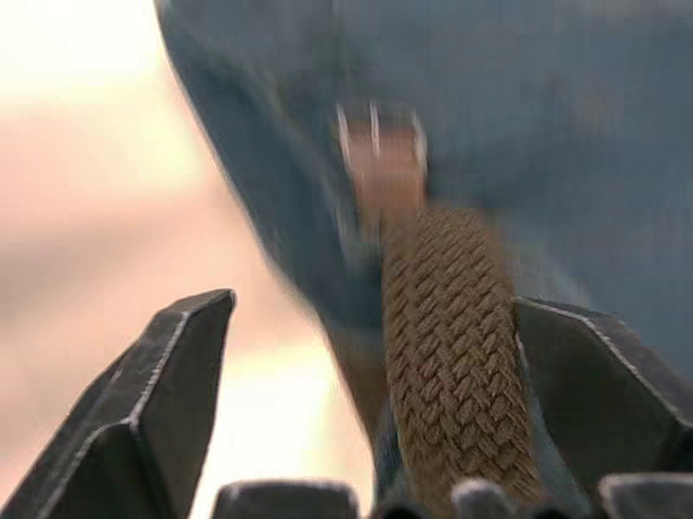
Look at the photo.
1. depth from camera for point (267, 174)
19.2 centimeters
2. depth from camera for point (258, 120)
20.4 centimeters
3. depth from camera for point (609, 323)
7.6 centimeters
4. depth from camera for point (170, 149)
22.1 centimeters
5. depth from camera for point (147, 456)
6.1 centimeters
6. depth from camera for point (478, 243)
11.4 centimeters
